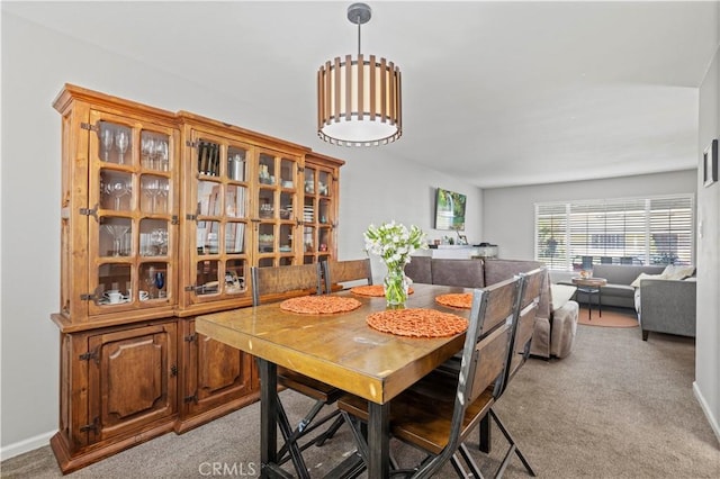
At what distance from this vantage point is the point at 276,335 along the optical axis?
1312 mm

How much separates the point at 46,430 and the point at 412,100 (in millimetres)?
3464

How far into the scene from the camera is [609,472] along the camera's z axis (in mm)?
1777

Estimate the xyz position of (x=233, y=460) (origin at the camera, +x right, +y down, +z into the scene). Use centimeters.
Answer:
(-70, 122, 188)

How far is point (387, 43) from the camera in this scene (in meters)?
2.15

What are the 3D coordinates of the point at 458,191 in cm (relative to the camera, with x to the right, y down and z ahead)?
(201, -98, 696)

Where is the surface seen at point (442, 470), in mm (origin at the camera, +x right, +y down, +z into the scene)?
(434, 1214, 1788)

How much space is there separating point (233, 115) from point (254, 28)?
109cm

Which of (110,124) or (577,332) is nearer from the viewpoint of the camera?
(110,124)

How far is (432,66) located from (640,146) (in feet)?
12.5

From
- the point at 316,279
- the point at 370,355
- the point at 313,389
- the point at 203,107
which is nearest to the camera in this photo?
the point at 370,355

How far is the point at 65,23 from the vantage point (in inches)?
77.7

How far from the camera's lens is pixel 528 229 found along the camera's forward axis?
7734mm

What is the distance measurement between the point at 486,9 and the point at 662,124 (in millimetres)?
3095

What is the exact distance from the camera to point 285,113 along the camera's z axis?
129 inches

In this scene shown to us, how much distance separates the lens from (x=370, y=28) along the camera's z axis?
6.56ft

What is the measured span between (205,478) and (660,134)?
213 inches

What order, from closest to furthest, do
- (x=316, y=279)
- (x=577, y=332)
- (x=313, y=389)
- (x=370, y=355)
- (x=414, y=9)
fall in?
(x=370, y=355) < (x=313, y=389) < (x=414, y=9) < (x=316, y=279) < (x=577, y=332)

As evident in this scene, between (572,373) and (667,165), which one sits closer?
(572,373)

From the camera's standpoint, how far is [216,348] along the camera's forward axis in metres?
2.33

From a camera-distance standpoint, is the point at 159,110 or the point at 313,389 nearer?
the point at 313,389

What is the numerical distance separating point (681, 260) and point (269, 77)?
24.8ft

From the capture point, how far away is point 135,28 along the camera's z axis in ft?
6.61
